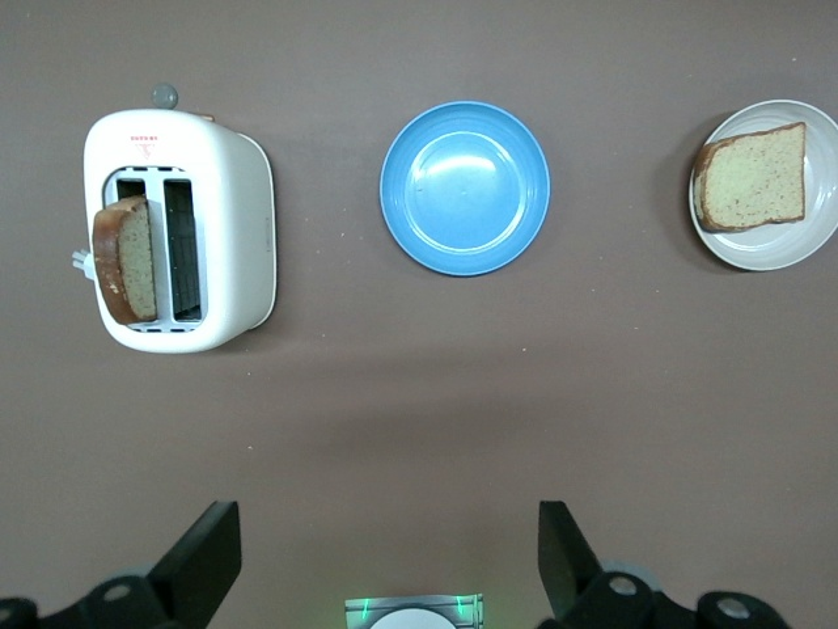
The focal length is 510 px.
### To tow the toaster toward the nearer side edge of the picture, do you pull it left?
yes

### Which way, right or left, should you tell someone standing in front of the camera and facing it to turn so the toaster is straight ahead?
right

